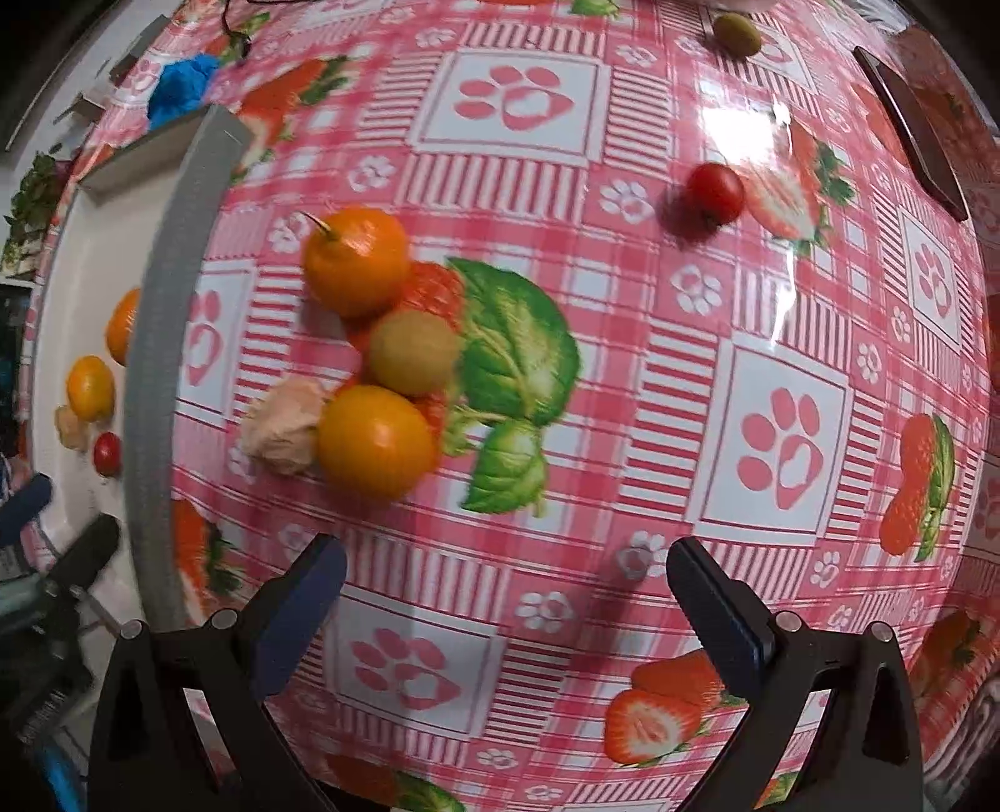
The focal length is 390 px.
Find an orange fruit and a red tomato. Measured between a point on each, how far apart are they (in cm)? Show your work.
Orange fruit: pixel (373, 438), depth ≈ 10.0 cm
Red tomato: pixel (713, 187), depth ≈ 9.6 cm
Gap across the image ≈ 13.3 cm
Depth gap = 10.0 − 9.6 = 0.4 cm
Total distance = √(gap across the image² + depth gap²) = √(13.3² + 0.4²) = 13.3 cm
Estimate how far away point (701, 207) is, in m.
0.103
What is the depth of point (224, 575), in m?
0.140
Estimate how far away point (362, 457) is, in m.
0.100
